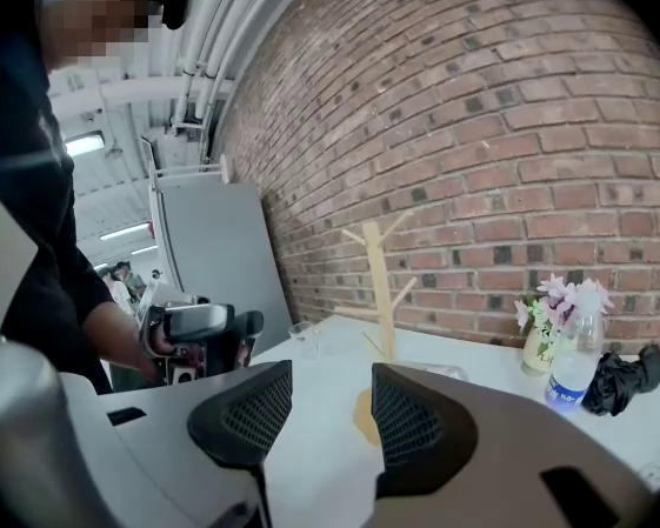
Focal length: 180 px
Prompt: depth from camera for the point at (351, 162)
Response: Estimated at 55.1 centimetres.

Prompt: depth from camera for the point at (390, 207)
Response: Close to 49.8 centimetres.

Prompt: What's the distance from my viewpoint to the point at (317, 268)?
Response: It's about 82.9 centimetres away.

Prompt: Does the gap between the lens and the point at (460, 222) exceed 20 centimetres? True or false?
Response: True

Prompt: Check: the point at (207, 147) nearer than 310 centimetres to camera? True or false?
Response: True

